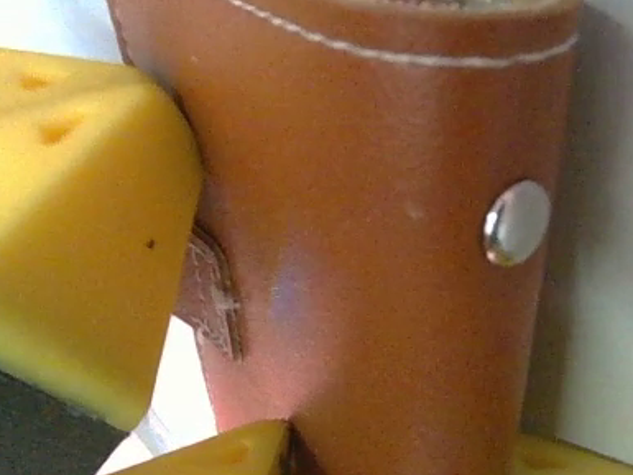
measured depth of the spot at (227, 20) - 2.5 inches
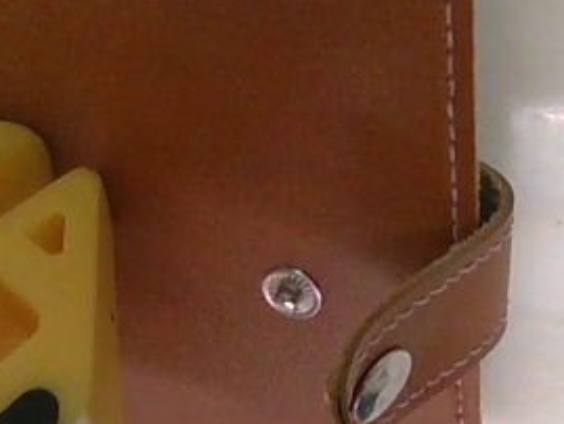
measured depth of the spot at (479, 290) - 4.1 inches
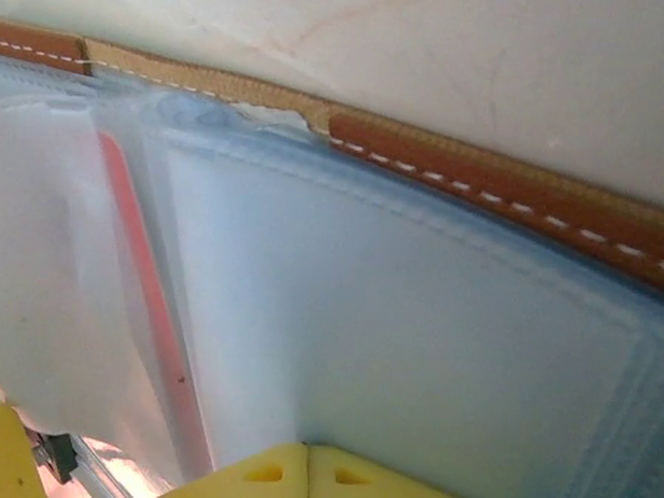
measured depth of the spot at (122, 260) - 3.6 inches
